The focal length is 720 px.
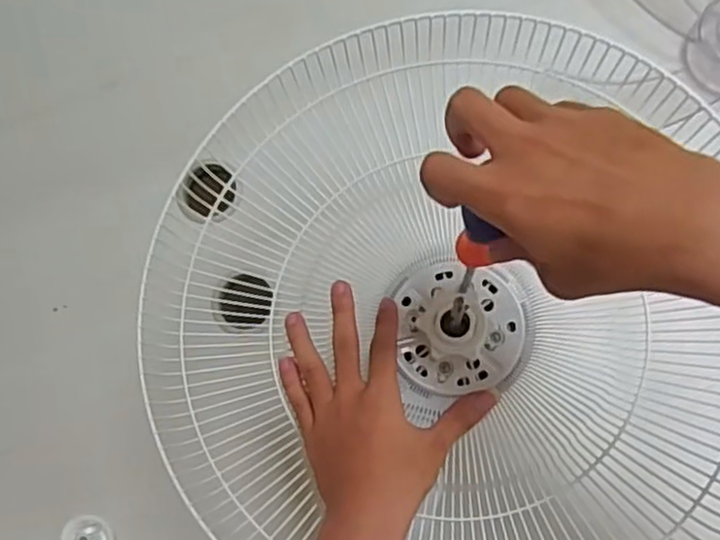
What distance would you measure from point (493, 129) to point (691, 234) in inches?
4.20

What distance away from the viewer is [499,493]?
50.7 cm

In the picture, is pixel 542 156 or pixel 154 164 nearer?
pixel 542 156

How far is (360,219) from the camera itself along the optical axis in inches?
22.15

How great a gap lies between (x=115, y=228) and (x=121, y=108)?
12.0cm

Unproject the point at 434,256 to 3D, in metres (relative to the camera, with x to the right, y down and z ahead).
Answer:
(0.056, -0.008, 0.553)

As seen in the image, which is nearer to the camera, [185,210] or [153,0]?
[185,210]

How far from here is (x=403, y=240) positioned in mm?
558

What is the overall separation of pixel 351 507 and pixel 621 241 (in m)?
0.235

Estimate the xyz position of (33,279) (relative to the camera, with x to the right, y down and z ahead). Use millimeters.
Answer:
(-328, 12, 723)

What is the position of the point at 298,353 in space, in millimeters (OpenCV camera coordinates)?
(-46, 63, 525)

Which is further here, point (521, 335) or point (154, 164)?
point (154, 164)

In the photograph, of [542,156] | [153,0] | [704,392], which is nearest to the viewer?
[542,156]

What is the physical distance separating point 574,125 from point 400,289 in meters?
0.224

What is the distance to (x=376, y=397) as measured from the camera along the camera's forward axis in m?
0.480

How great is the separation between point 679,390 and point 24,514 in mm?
595

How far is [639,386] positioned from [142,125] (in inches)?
21.16

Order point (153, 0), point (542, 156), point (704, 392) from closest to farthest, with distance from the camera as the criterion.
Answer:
point (542, 156) < point (704, 392) < point (153, 0)

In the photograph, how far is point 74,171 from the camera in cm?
74.2

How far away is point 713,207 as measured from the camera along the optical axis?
299 mm

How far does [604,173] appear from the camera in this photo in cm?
32.4

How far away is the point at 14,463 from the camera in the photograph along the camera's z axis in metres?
0.683

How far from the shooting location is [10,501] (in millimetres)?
674
